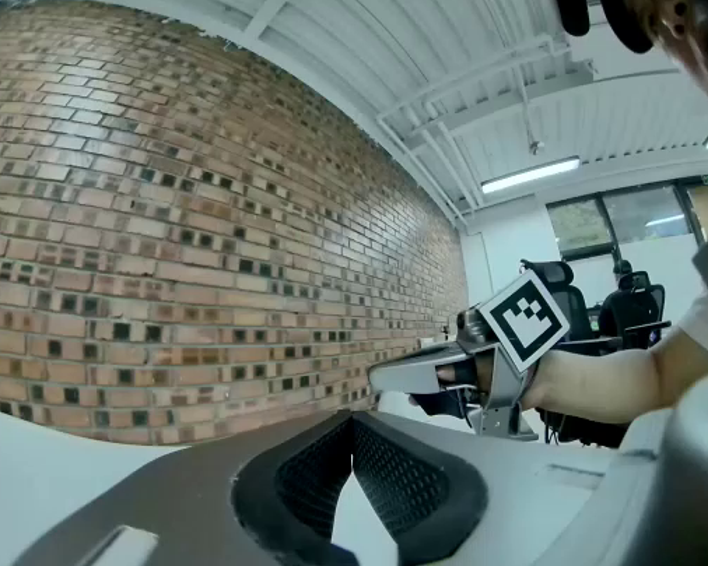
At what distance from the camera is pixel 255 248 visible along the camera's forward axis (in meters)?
0.703

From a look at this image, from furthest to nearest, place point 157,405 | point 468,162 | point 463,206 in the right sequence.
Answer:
point 463,206 → point 468,162 → point 157,405

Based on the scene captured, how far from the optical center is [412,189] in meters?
1.988

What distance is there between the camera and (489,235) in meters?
2.932

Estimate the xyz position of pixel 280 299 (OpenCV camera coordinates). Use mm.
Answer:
(-268, 60, 743)

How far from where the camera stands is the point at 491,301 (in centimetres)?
15.6

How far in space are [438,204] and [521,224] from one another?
134.0cm

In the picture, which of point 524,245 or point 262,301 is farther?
point 524,245

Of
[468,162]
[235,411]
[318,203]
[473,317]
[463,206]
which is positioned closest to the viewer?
[473,317]

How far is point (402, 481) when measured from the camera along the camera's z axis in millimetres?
59

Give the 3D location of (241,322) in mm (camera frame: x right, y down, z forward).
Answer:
(-363, 124, 620)

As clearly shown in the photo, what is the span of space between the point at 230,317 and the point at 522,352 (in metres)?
0.695

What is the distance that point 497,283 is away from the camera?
2.748 meters

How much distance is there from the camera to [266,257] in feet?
2.396

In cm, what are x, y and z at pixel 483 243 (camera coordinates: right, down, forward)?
(196.8, -61.3, 296.6)

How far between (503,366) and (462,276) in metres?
3.047

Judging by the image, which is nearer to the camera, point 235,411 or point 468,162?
point 235,411

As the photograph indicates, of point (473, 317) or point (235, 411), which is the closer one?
point (473, 317)

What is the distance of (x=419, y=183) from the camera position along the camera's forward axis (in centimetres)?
220.6

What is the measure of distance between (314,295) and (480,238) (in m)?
3.104

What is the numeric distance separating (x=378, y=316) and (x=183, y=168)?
110.8 cm

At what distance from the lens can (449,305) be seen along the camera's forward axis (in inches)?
85.50

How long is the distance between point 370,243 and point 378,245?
8.9 cm
